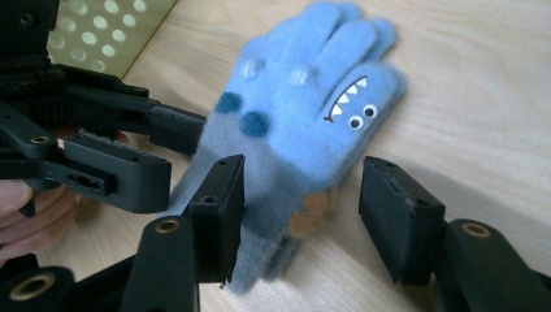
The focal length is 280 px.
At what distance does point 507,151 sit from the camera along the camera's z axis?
9.6cm

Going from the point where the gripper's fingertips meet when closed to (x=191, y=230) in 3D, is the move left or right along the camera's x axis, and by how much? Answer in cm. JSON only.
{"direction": "left", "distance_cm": 2.8}

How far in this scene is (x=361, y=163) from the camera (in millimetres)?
120

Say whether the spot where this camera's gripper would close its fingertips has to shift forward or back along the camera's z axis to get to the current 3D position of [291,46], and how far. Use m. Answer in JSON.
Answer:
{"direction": "forward", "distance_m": 0.025}

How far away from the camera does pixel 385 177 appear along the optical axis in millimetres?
81

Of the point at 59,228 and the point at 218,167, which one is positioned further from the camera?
the point at 59,228

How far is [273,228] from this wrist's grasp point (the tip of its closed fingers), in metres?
0.022

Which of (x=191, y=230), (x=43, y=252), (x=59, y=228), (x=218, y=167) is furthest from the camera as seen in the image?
(x=43, y=252)

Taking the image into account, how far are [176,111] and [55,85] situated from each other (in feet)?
0.218

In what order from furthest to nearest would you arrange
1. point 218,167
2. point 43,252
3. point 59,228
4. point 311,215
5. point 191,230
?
point 43,252 → point 59,228 → point 311,215 → point 218,167 → point 191,230

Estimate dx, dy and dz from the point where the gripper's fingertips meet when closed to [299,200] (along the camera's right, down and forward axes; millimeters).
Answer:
(1, 9, 0)

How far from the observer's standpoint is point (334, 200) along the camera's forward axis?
12.0 centimetres

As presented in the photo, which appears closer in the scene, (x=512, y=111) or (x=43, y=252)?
(x=512, y=111)

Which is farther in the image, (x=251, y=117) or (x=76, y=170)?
(x=251, y=117)

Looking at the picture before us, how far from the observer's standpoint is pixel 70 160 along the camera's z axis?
0.108 m

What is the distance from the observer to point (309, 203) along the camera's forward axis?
111mm

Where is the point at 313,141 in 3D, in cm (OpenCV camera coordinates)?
(1.7, -0.7, 12.0)

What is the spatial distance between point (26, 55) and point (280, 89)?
0.142 meters

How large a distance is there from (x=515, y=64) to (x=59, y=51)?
0.271 meters

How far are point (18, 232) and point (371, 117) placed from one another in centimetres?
18.7

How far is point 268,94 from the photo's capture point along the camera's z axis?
0.441ft

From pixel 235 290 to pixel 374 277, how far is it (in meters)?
0.055

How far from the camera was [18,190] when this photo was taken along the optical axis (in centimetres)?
13.1

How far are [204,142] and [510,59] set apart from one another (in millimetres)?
129

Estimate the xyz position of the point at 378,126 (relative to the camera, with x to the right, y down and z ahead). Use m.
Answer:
(0.045, -0.013, 0.121)

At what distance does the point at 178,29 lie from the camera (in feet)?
0.750

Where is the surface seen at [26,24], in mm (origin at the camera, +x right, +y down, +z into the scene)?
(-130, -70, 148)
